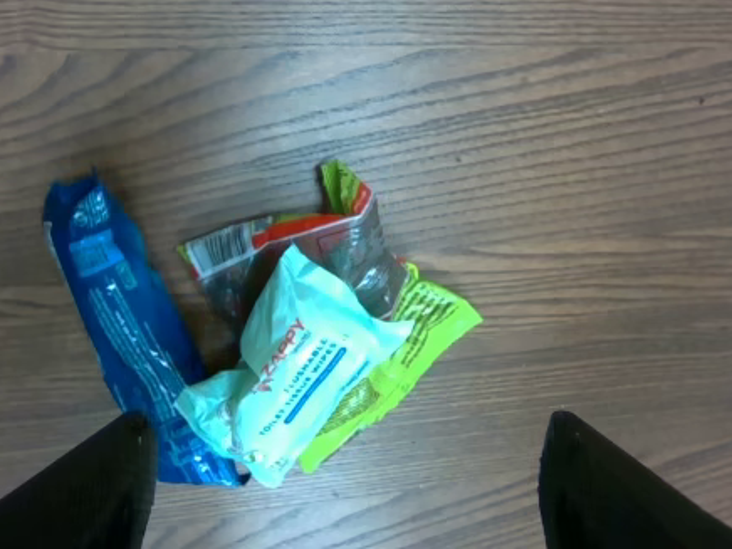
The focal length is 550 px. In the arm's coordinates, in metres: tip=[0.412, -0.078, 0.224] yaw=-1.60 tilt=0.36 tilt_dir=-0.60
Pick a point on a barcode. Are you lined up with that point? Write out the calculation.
Barcode: pixel (222, 247)
Where the gripper would land: (270, 267)
Error right in the picture: about -0.023 m
Error up in the picture: about 0.001 m
Picture right, in the arm's axes = (cos(yaw), sin(yaw)) = (cos(-1.60), sin(-1.60)) = (-0.029, -1.000)
Picture up, in the arm's axes = (-sin(yaw), cos(yaw)) = (1.000, -0.029)
Move = error right * picture right + error up * picture up = -0.023 * (-0.029, -1.000) + 0.001 * (1.000, -0.029) = (0.002, 0.023) m
Goal = tip + move = (0.412, -0.078) + (0.002, 0.023) = (0.414, -0.055) m
Length of the move = sqrt(0.002^2 + 0.023^2) = 0.023 m
Lined up (within 0.02 m)? 0.023 >= 0.02, so no
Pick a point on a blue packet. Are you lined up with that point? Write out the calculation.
Blue packet: pixel (135, 328)
Where the gripper would land: (270, 267)
Error right in the picture: about -0.067 m
Error up in the picture: about -0.036 m
Picture right, in the arm's axes = (cos(yaw), sin(yaw)) = (cos(-1.60), sin(-1.60)) = (-0.029, -1.000)
Picture up, in the arm's axes = (-sin(yaw), cos(yaw)) = (1.000, -0.029)
Move = error right * picture right + error up * picture up = -0.067 * (-0.029, -1.000) + (-0.036) * (1.000, -0.029) = (-0.034, 0.068) m
Goal = tip + move = (0.412, -0.078) + (-0.034, 0.068) = (0.378, -0.010) m
Length of the move = sqrt((-0.034)^2 + 0.068^2) = 0.076 m
Lined up (within 0.02 m)? 0.076 >= 0.02, so no
